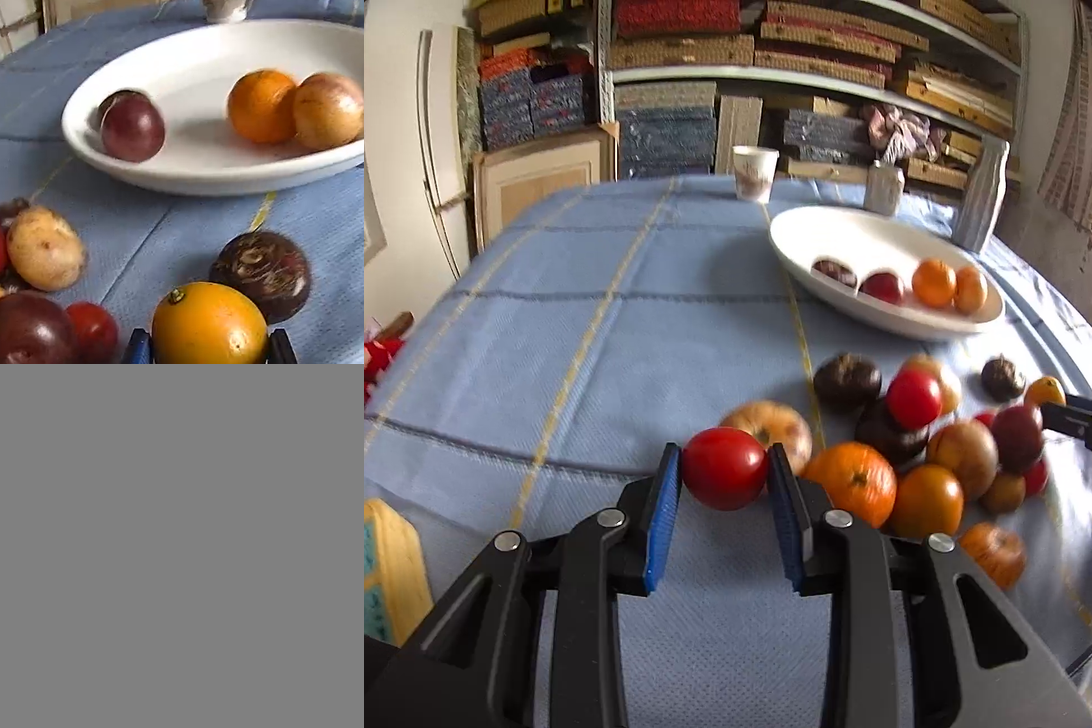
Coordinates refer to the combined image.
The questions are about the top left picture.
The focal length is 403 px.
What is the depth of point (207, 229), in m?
0.208
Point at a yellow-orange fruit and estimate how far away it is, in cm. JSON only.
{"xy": [209, 340], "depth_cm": 10.8}
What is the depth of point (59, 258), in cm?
17.3
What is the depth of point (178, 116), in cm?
29.0
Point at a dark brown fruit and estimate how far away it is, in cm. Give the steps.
Position in the image: (261, 274)
Edges: (228, 242), (306, 302)
Apparent size = √((306 − 228)² + (302 − 242)²) = 98 px
Physical size ≈ 4.1 cm
Depth = focal length × physical size ÷ apparent size = 403 × 4.1 ÷ 98 = 16.9 cm
